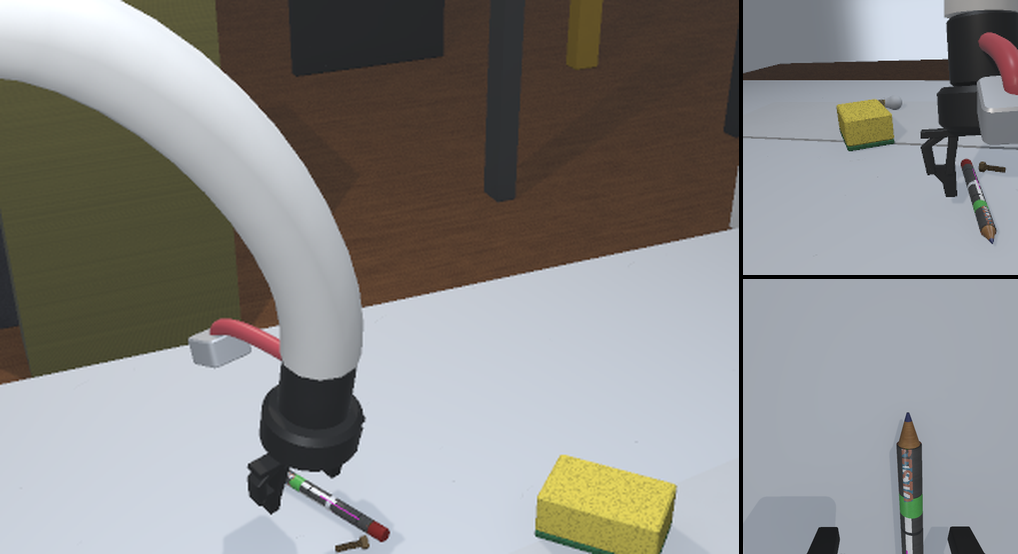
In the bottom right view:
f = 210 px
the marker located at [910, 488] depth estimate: 10.1 centimetres.
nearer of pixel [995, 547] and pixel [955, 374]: Pixel [955, 374].
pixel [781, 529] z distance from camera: 12.5 centimetres.
